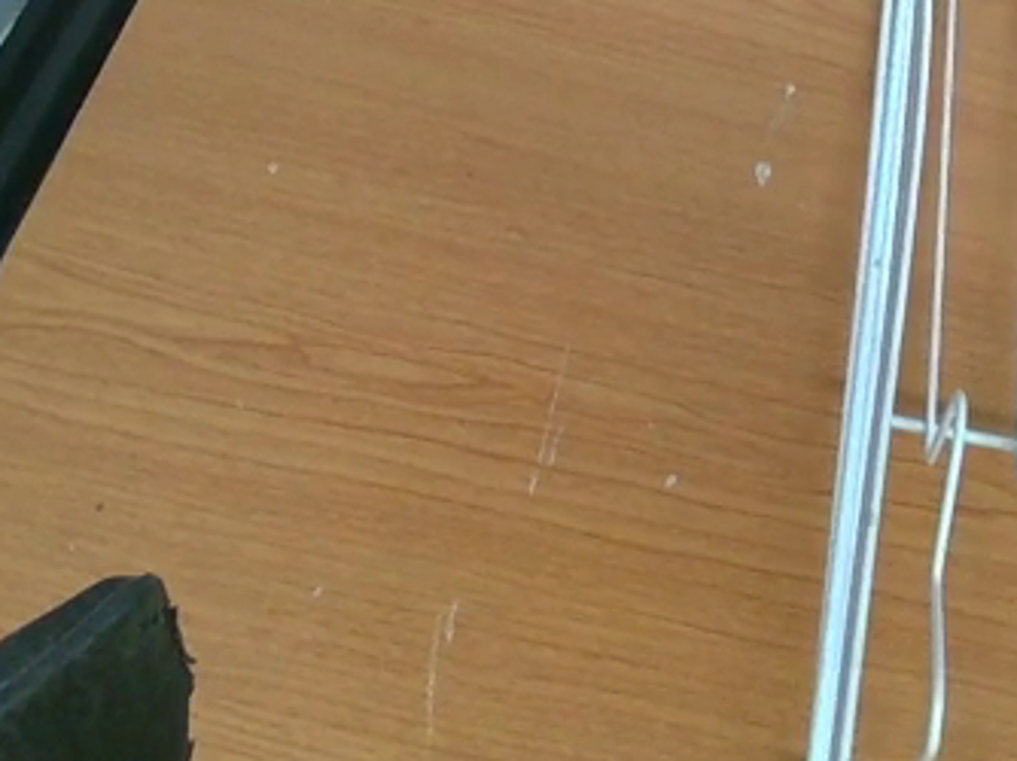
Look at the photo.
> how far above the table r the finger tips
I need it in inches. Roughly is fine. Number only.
10
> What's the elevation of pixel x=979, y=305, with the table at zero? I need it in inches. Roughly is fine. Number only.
0
